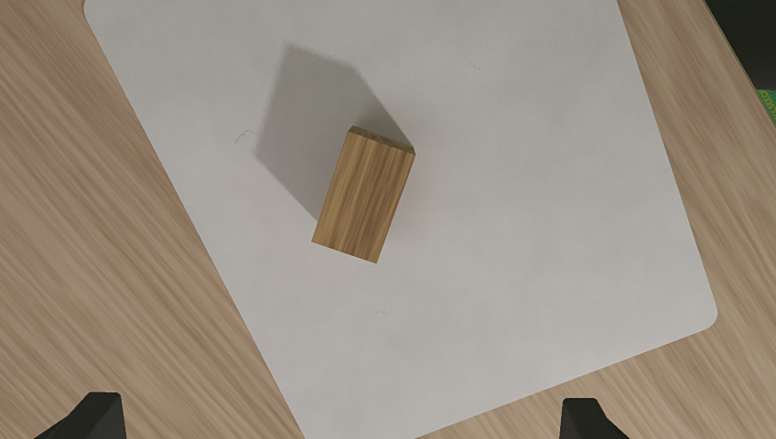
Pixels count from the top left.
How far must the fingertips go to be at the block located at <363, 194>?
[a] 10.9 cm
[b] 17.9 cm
[b]

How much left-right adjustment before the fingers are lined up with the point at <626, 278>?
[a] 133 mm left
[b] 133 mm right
[b]

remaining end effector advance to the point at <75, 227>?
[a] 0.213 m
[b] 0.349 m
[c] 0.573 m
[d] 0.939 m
[a]

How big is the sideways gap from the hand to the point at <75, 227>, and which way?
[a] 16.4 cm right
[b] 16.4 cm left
[b]

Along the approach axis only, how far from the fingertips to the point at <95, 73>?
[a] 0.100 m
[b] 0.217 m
[b]

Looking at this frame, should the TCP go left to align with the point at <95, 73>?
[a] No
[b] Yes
[b]

